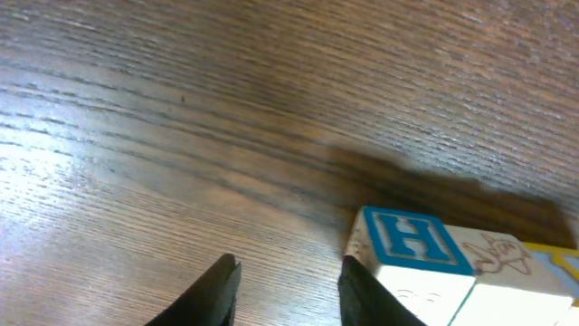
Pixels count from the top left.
1. How far from the camera would you say the point at (377,32) is? Answer in a sentence.
It's about 8.4 cm away.
2. Quick one: depth of the point at (259,68)? Tell me briefly.
Looks like 9.0 cm.
3. How far away does the point at (212,44) sit from the point where this was shot? Tell me briefly.
Approximately 8.7 cm.
4. Range to the point at (64,110)? Tell me briefly.
Somewhere near 9.8 cm.
5. Camera-to-point at (102,148) range? Answer in a sentence.
The point at (102,148) sits about 10.3 cm away.
6. Could you estimate how far the point at (95,182) is from the camera? Tell me briefly.
Estimated at 10.9 cm.
7. Find the distance between the point at (377,32) and the point at (259,68). Tell me briefly.
About 3.6 cm.
